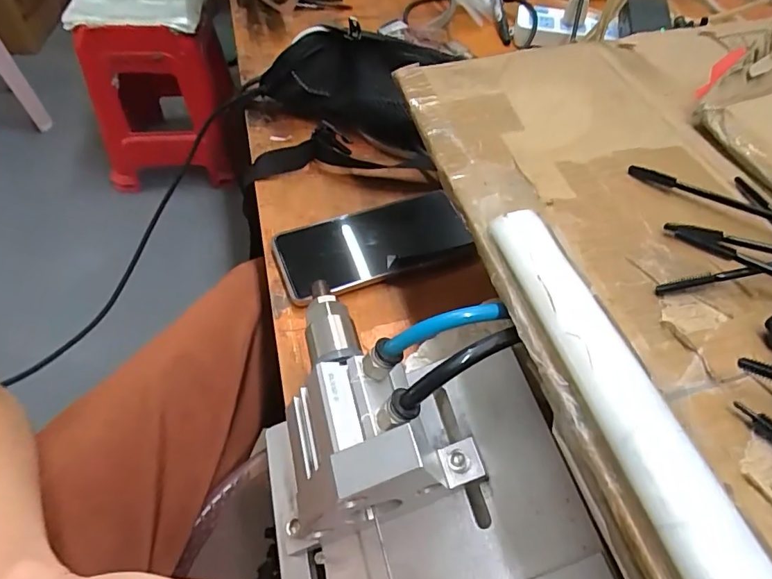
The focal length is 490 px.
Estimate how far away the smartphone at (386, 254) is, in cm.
41.8
